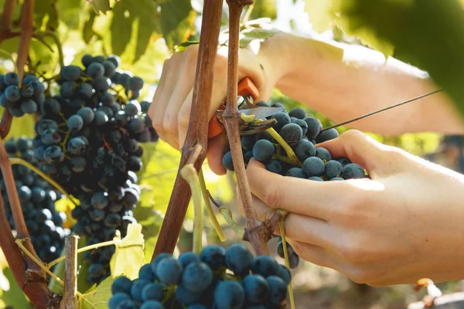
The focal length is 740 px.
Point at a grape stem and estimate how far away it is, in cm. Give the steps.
Location: (197, 205)
Edge pixels: (190, 164), (200, 252)
Apparent span = sqrt((200 - 190)^2 + (252 - 164)^2) = 89 px
Real span: about 4.7 cm
Depth = focal length * real span / apparent span = 740 * 4.7 / 89 = 39.1 cm
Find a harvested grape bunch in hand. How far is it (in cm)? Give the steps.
Location: (301, 148)
Edge pixels: (260, 102), (360, 178)
Apparent span = sqrt((360 - 260)^2 + (178 - 102)^2) = 126 px
Real span: about 8.4 cm
Depth = focal length * real span / apparent span = 740 * 8.4 / 126 = 49.3 cm
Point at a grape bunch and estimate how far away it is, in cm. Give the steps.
Location: (96, 147)
Edge pixels: (91, 56), (102, 279)
Apparent span = sqrt((102 - 91)^2 + (279 - 56)^2) = 223 px
Real span: about 20.0 cm
Depth = focal length * real span / apparent span = 740 * 20.0 / 223 = 66.4 cm
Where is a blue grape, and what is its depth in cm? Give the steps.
Location: (196, 276)
Edge pixels: (182, 284), (210, 269)
Apparent span = sqrt((210 - 182)^2 + (284 - 269)^2) = 32 px
Real span: about 1.6 cm
Depth = focal length * real span / apparent span = 740 * 1.6 / 32 = 37.0 cm
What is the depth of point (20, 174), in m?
0.742
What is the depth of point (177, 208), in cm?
45.8
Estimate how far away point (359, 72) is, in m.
0.778
